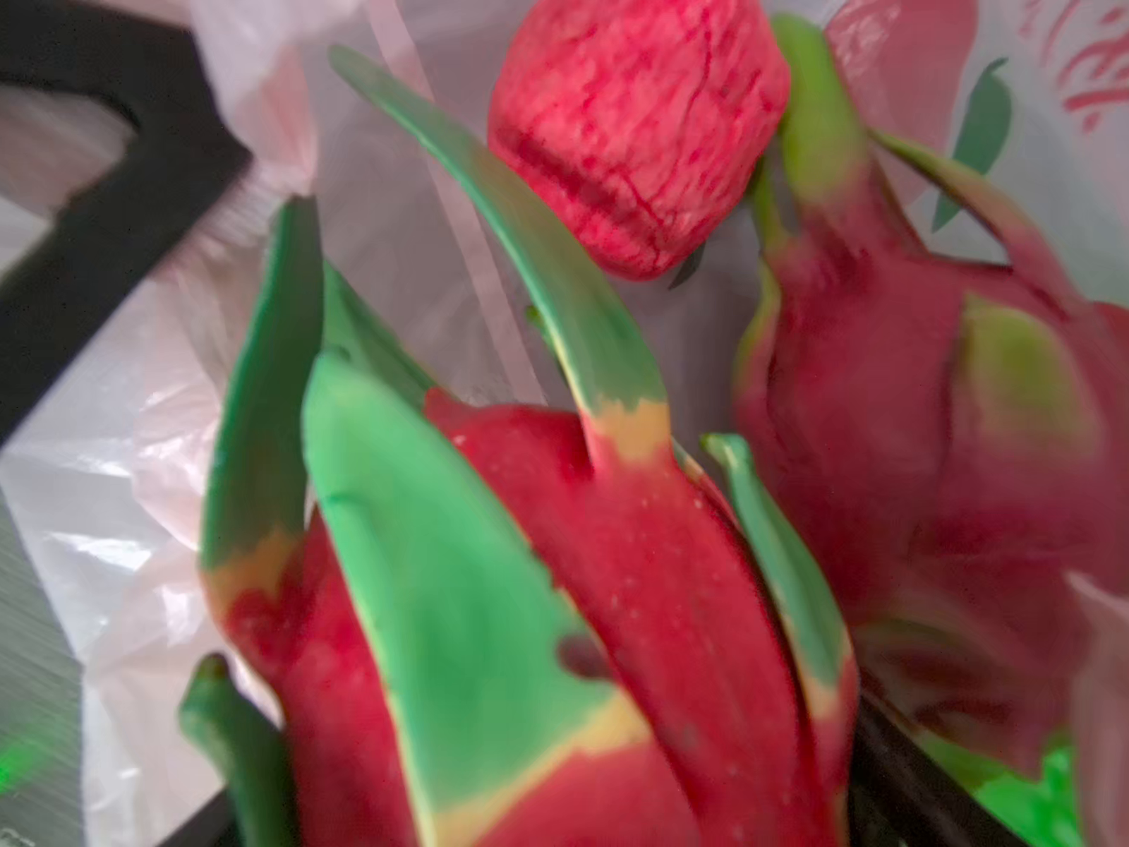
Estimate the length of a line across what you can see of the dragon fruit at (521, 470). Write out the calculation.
Actual size: about 8.6 cm
Opposite edges: (219, 440), (767, 495)
Size in pixels = sqrt((767 - 219)^2 + (495 - 440)^2) = 551 px
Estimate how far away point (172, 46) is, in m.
0.06
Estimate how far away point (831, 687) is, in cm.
7.5
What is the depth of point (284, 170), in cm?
7.1
